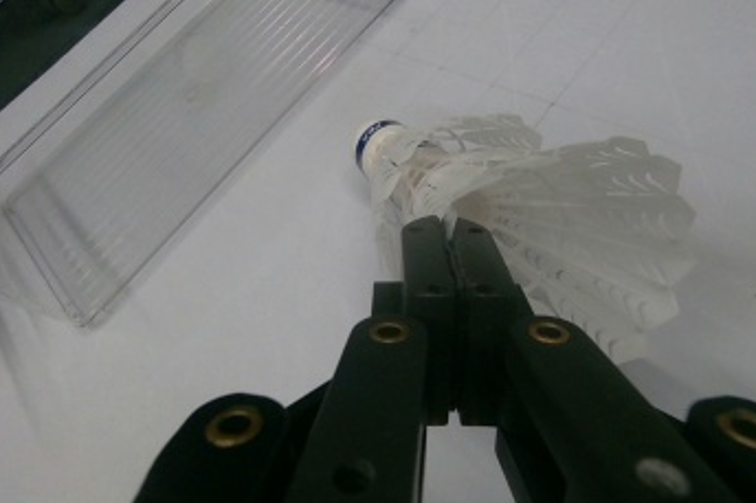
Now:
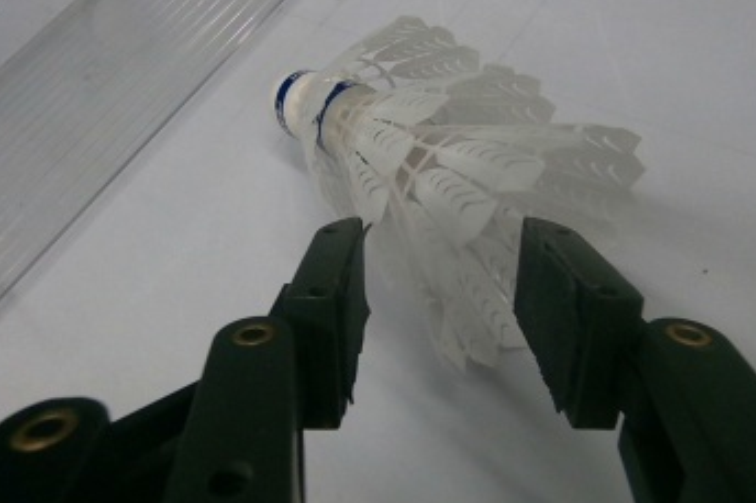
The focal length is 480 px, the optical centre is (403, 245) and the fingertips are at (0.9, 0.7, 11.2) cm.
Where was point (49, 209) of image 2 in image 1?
[158, 216]
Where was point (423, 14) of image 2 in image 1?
[492, 46]
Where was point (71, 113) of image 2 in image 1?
[177, 130]
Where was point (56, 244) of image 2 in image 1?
[164, 247]
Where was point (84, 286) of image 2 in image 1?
[188, 285]
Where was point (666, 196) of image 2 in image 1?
[725, 223]
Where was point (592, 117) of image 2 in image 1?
[656, 147]
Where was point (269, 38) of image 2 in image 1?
[350, 65]
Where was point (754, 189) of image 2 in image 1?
out of view
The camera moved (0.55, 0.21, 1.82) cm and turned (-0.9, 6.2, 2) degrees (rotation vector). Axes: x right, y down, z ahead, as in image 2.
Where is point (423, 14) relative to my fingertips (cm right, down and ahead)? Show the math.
Same point in image 1: (492, 46)
Lens distortion: small
Corrected for the turn = (492, 46) rotated by (0.9, -6.2, -2) degrees = (433, 38)
Parallax in y = 38 - 14 = 24 px
Pixels from centre = 38 - 245 = -207 px
Depth = (focal length * move down - pixels from centre * move ahead) / parallax = (480 * 0.21 - (-207) * 1.82) / 24 = (100.8 - (-376.74)) / 24 = 477.54 / 24 = 19.9 cm
Right of the camera = (x - centre x) * depth / focal length = (423 - 403) * 19.9 / 480 = 0.8 cm
Down from the camera = (y - centre y) * depth / focal length = (14 - 245) * 19.9 / 480 = -9.6 cm
From the fingertips = (right, down, depth) - fingertips = (0.8, -9.6, 19.9) - (0.9, 0.7, 11.2) = (-0.1, -10.3, 8.7) cm
Between the fingers? no
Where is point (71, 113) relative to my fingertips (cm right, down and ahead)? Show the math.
Same point in image 1: (177, 130)
Lens distortion: small
Corrected for the turn = (177, 130) rotated by (0.9, -6.2, -2) degrees = (104, 124)
Parallax in x = 104 - 71 = 33 px
Pixels from centre = 104 - 403 = -299 px
Depth = (focal length * move right - pixels from centre * move ahead) / parallax = (480 * 0.55 - (-299) * 1.82) / 33 = (264 - (-544.18)) / 33 = 808.18 / 33 = 24.5 cm
Right of the camera ~ -17.2 cm
Down from the camera ~ -6.9 cm
From the fingertips = (right, down, depth) - fingertips = (-17.2, -6.9, 24.5) - (0.9, 0.7, 11.2) = (-18.1, -7.6, 13.3) cm
Between the fingers? no
